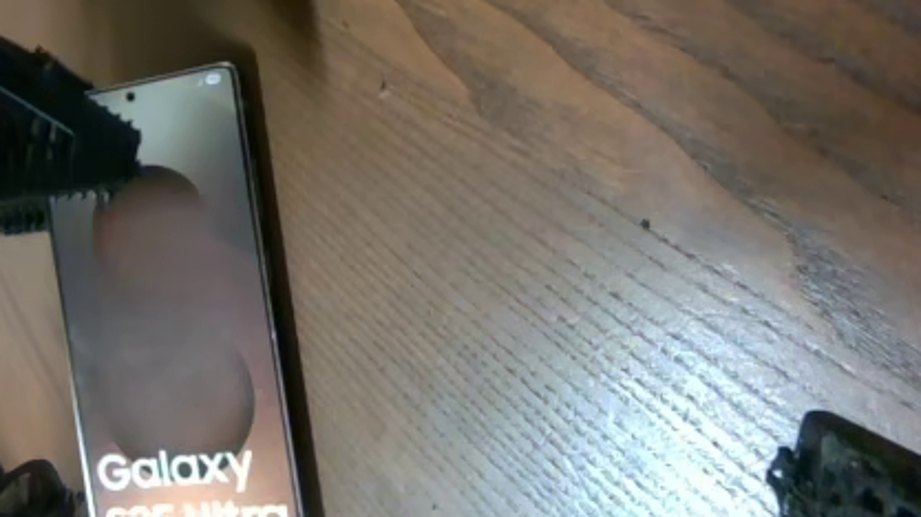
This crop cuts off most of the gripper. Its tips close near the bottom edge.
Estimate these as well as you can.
To be level with the phone at (157, 248), the gripper must still advance 14.3 centimetres.
The lateral shift required before the jaws line up with the phone at (157, 248) is 8.3 centimetres left.
